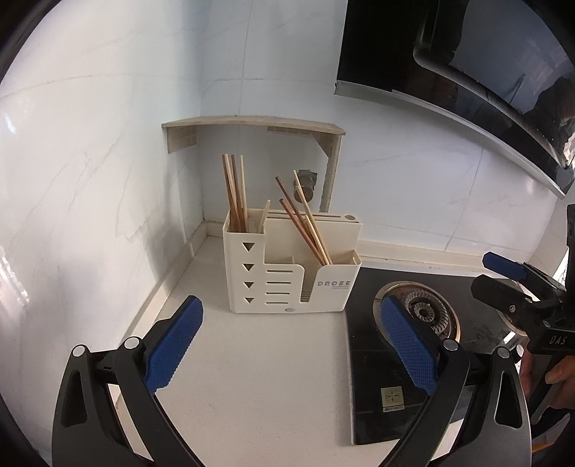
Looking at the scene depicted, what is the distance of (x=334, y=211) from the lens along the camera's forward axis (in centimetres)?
53.6

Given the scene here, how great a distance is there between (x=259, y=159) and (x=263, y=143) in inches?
1.59

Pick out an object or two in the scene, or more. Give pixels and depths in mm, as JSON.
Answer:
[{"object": "black cooktop", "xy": [377, 388], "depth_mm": 268}, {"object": "white counter", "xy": [252, 377], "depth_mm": 277}]

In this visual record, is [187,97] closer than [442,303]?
Yes

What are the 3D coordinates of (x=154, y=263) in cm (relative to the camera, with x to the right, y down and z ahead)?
(-24.6, 4.4, 33.5)

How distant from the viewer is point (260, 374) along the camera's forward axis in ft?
0.932

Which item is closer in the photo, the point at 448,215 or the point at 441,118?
the point at 441,118

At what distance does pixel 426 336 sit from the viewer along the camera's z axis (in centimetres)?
6.8

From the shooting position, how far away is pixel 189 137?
0.394 metres

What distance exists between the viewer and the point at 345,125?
1.390 feet

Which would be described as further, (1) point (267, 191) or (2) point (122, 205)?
(1) point (267, 191)

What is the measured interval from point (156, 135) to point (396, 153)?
49.4 cm

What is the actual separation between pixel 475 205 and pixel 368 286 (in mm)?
436

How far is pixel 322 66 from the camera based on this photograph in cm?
35.4

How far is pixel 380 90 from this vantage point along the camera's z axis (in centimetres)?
28.5

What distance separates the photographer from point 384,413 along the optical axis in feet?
0.751

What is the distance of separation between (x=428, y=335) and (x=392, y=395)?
29.7cm

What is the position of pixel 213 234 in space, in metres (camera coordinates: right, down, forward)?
(-0.211, -0.009, 0.560)
